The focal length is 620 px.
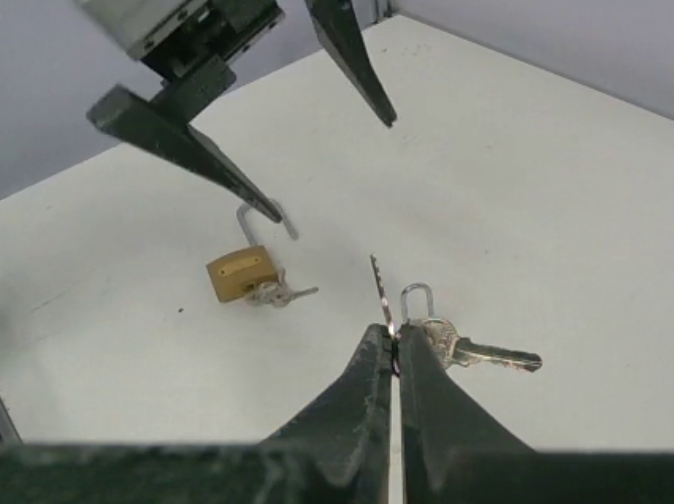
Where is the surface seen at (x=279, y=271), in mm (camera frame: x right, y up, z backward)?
(-52, -19, -585)

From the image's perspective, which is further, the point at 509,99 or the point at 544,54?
the point at 544,54

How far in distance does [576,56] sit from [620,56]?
0.064 m

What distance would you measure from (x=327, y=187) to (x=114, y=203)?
0.777 ft

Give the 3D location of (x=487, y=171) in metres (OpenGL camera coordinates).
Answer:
(0.161, 0.086, -0.650)

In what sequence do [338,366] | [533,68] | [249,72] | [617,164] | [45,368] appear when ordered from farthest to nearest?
[249,72] > [533,68] > [617,164] > [45,368] > [338,366]

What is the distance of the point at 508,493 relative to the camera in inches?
1.25

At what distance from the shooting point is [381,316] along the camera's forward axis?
52.8cm

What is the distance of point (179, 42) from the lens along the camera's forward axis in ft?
1.026

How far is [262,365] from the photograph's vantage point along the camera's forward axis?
51.2 cm

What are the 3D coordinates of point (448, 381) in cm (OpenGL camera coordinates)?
(1.9, -2.2, -10.5)

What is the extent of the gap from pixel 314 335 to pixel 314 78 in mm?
448

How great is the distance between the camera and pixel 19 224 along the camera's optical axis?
708 millimetres

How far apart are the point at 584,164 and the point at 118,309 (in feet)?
1.598

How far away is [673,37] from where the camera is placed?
0.646 metres

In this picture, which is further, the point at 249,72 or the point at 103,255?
the point at 249,72

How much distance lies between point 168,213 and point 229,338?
0.659 feet

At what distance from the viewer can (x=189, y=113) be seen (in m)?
0.354

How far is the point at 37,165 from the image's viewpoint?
0.838 meters

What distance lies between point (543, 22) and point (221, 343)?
0.578 m

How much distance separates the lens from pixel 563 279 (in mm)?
524

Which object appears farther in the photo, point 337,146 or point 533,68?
point 533,68

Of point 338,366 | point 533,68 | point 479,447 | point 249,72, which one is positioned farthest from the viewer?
point 249,72
